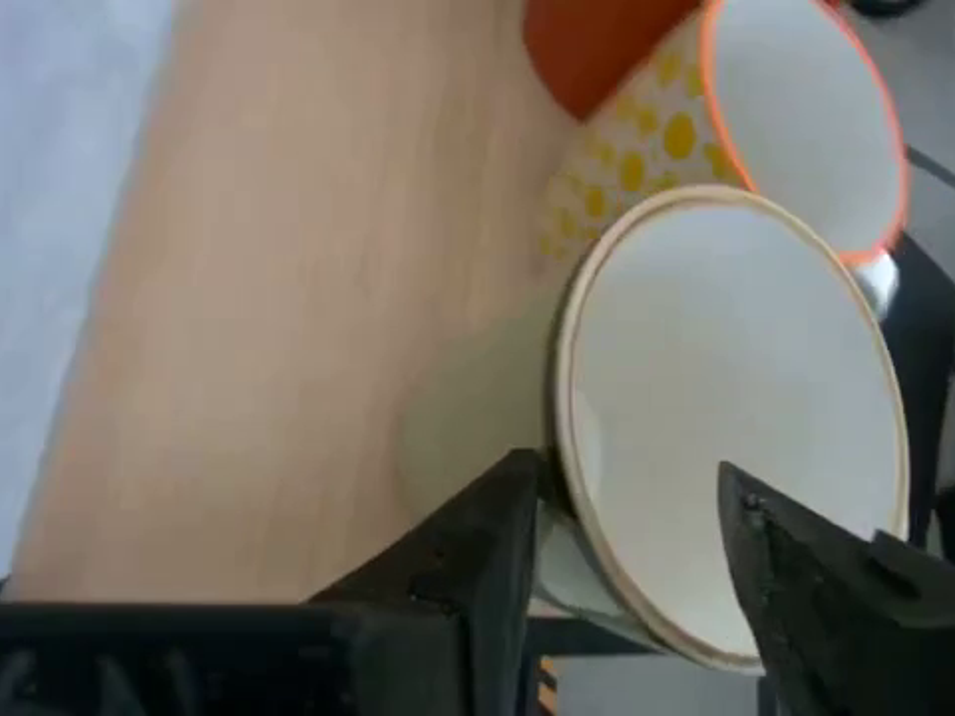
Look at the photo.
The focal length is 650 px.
Along the direction of approach, how far does the yellow spotted mug at (749, 110) lie ahead of the tips? Answer in a sentence.
Answer:
The forward offset of the yellow spotted mug at (749, 110) from the gripper's fingertips along the gripper's pointing direction is 110 mm.
The yellow spotted mug at (749, 110): how far above or below the gripper axis, as the wrist camera sees it? Answer in a sentence.
Answer:
In the end effector frame, the vertical misalignment between the approach axis and the yellow spotted mug at (749, 110) is 59 mm up.
Compute the depth of the large white mug at (763, 394) in camera coordinates. Answer in a sentence.
Answer:
The camera is separated from the large white mug at (763, 394) by 152 mm.
